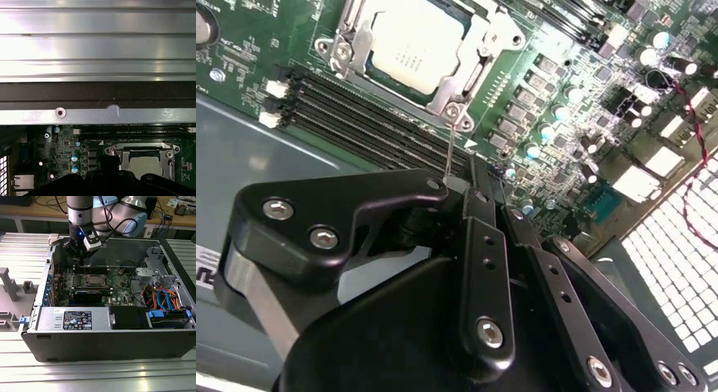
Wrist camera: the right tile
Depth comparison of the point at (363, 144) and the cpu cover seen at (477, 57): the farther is the point at (363, 144).
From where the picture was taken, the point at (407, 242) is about 108 mm away.
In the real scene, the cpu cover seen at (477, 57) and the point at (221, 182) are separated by 171 mm, point to point.
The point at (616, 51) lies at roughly 179 mm from the camera.
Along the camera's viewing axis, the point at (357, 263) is 93 mm out.
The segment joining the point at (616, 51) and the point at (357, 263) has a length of 177 mm.
